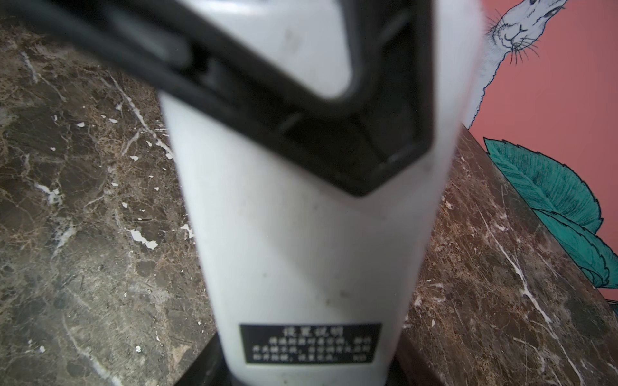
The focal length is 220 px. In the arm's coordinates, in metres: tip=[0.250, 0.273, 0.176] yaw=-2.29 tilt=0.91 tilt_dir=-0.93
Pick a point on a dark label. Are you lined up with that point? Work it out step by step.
Dark label: pixel (309, 343)
Spot straight below the gripper: (264, 311)
Error right in the image ≈ -0.011 m, ignoring height (the point only appears right of the landing spot because of the viewpoint)
Error up in the image ≈ 0.000 m
Image right, in the arm's axes = (cos(yaw), sin(yaw)) = (cos(-2.29), sin(-2.29)) = (-0.659, -0.752)
Image up, in the arm's axes = (-sin(yaw), cos(yaw)) = (0.752, -0.659)
Move = error right · image right + error up · image up = -0.011 · (-0.659, -0.752) + 0.000 · (0.752, -0.659) = (0.007, 0.008) m
New position = tip + move = (0.250, 0.273) + (0.007, 0.008) = (0.257, 0.281) m
Distance to move = √(0.007² + 0.008²) = 0.011 m
Lined up (within 0.02 m)? 0.011 < 0.02, so yes
